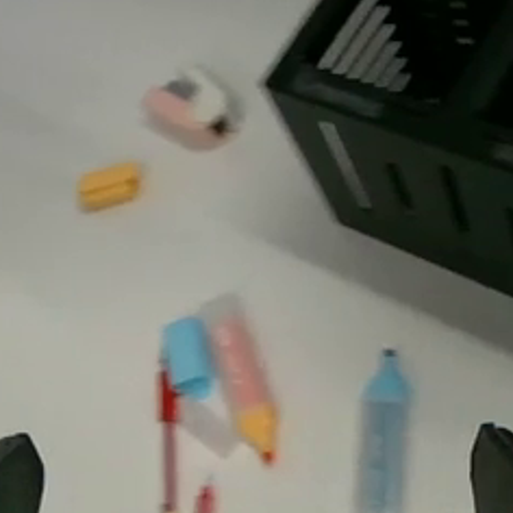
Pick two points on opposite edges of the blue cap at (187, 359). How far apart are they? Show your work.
Actual size: about 4.6 cm
Edges: (180, 320), (195, 399)
Apparent size = sqrt((195 - 180)^2 + (399 - 320)^2) = 80 px
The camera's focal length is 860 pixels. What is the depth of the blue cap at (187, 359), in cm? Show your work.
Distance = focal length * actual size / apparent size = 860 * 4.6 / 80 = 49.4 cm
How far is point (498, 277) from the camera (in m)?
0.430
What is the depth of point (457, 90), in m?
0.351
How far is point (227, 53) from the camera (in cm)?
58.2
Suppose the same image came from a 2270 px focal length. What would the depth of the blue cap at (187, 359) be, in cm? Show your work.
Distance = focal length * actual size / apparent size = 2270 * 4.6 / 80 = 130.5 cm
